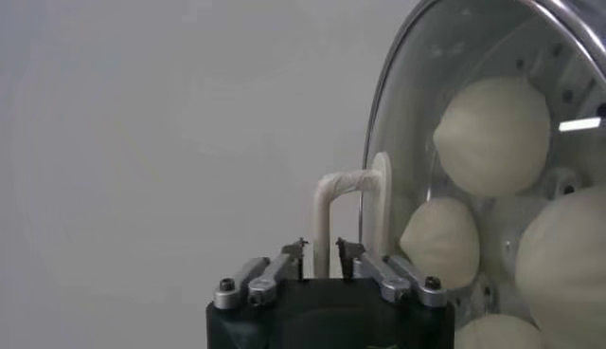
<question>In this picture, how far from the camera is pixel <172, 228>?</question>
<answer>Somewhere near 45.7 centimeters.</answer>
<question>How far from the camera would you say the baozi at pixel <492, 134> is?</question>
<answer>Somewhere near 17.1 centimeters.</answer>
<question>What's the depth to pixel <249, 60>?</question>
<answer>Its depth is about 48.2 centimeters.</answer>
<question>Estimate, in the real 3D scene, the distance from pixel <238, 190> to the baozi at pixel <492, 134>.</question>
<answer>They're about 36.5 centimeters apart.</answer>
<question>camera to pixel <473, 290> distance pls</question>
<answer>Approximately 23.8 centimeters.</answer>
<question>What's the depth to pixel <450, 109>?</question>
<answer>19.3 centimeters.</answer>
<question>Which object lies further away from the lens, pixel <485, 321> or pixel <238, 190>?</question>
<answer>The more distant is pixel <238, 190>.</answer>
<question>From the camera, how far is pixel <18, 95>?</question>
<answer>43.8 centimeters or so.</answer>
